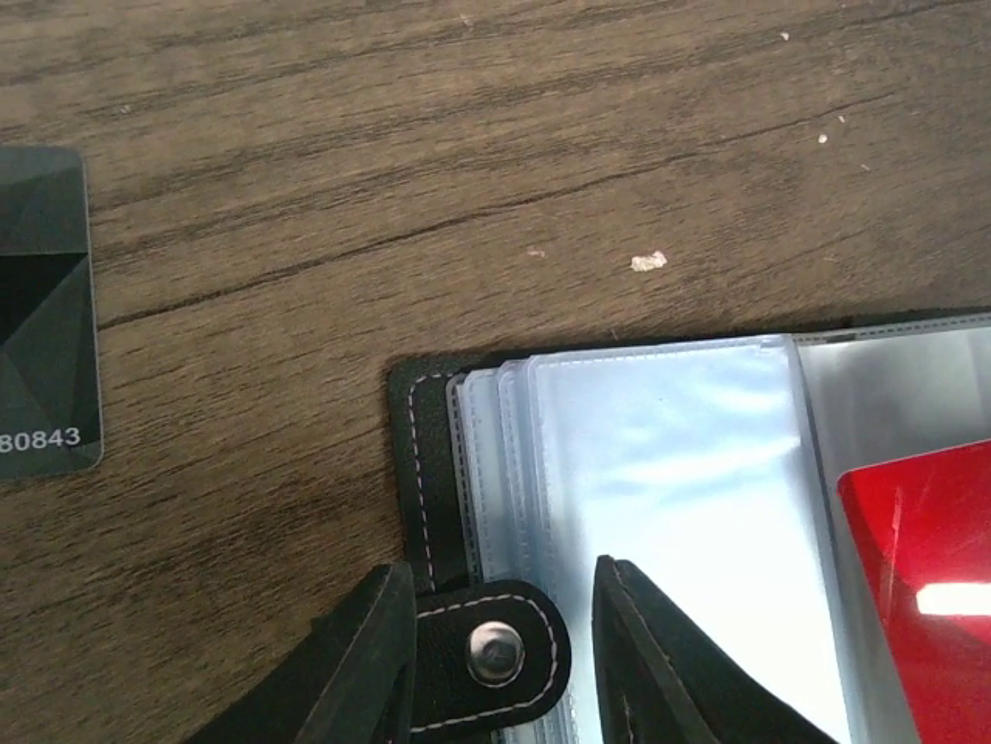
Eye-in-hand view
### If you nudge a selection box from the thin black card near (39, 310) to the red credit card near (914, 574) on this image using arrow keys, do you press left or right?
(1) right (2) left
(1)

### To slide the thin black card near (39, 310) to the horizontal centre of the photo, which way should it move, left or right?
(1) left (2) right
(2)

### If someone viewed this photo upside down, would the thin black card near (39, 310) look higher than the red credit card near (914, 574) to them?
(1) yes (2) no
(2)

